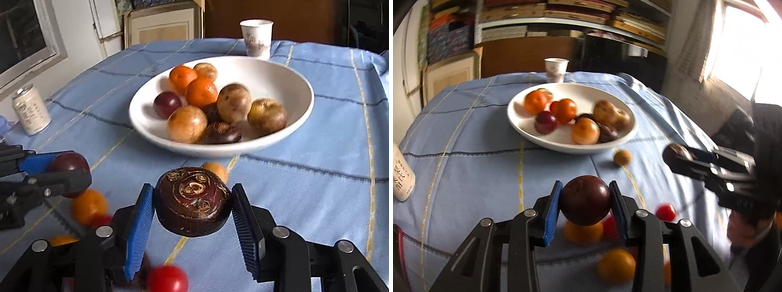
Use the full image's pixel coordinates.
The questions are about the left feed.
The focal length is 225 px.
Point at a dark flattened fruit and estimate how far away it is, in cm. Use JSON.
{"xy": [192, 200], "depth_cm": 10.7}
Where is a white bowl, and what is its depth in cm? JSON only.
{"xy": [297, 87], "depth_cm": 29.9}
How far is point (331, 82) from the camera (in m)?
0.350
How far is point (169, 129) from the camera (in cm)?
24.9
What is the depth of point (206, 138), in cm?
24.0
